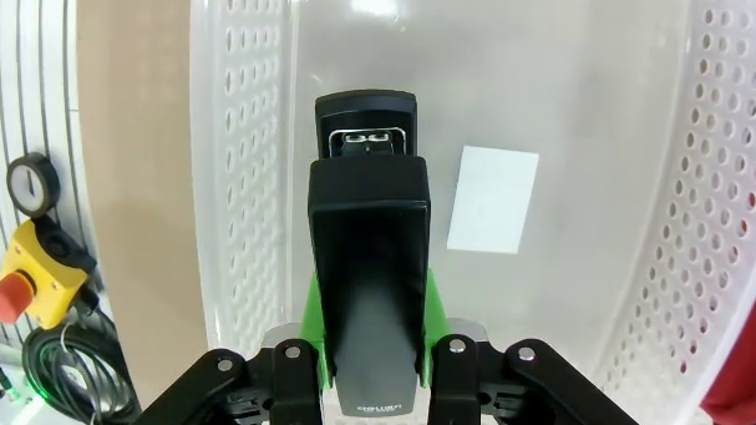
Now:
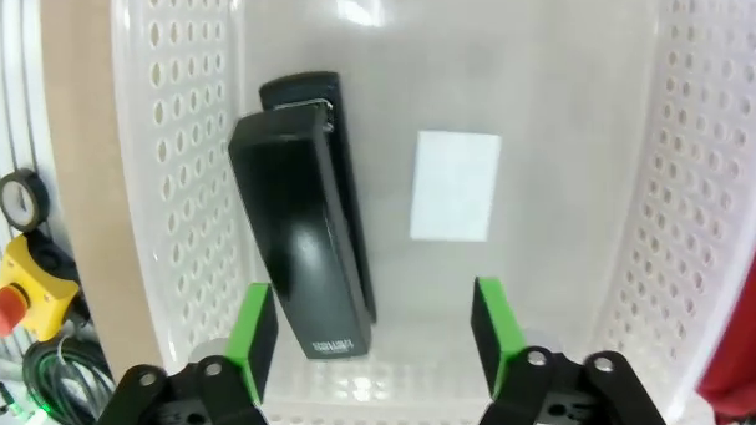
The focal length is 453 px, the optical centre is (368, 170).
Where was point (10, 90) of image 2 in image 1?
[25, 72]
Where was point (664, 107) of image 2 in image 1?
[687, 136]
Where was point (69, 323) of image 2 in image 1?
[73, 311]
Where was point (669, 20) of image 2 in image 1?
[700, 55]
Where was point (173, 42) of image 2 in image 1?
[243, 48]
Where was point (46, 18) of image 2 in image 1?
[84, 5]
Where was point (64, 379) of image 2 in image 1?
[64, 366]
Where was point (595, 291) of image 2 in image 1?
[611, 303]
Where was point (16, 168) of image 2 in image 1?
[26, 152]
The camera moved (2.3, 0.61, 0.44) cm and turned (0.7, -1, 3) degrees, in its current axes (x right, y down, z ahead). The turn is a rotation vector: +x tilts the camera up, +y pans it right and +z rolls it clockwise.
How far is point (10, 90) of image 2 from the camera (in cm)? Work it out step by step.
In image 1: (25, 72)
Lens distortion: too large to triangulate
Depth ≈ 32.4 cm
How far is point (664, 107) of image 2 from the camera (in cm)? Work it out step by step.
In image 1: (687, 136)
Lens distortion: too large to triangulate
Depth ≈ 17.2 cm
